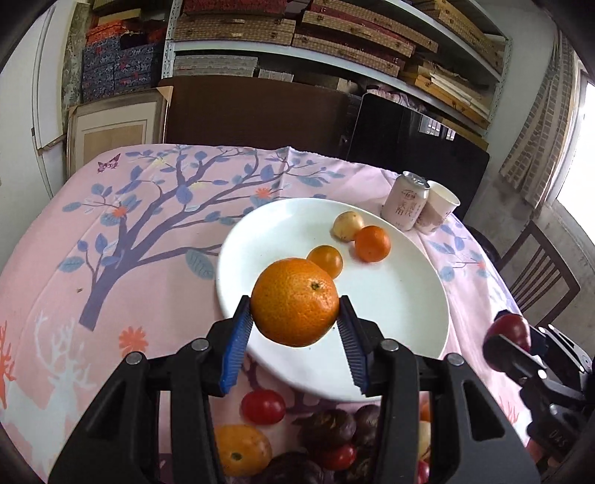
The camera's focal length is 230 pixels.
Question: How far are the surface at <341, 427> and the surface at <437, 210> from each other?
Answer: It's about 14 inches.

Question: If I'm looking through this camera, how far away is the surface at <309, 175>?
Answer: 17 inches from the camera.

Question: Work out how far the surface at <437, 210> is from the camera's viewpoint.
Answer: About 13 inches from the camera.

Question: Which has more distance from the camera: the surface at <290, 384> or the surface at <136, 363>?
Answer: The surface at <290, 384>, it's more distant.

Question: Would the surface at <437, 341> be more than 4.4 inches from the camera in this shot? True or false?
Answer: True

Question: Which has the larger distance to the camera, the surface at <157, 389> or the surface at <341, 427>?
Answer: It would be the surface at <341, 427>.

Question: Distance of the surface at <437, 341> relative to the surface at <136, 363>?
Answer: roughly 10 inches

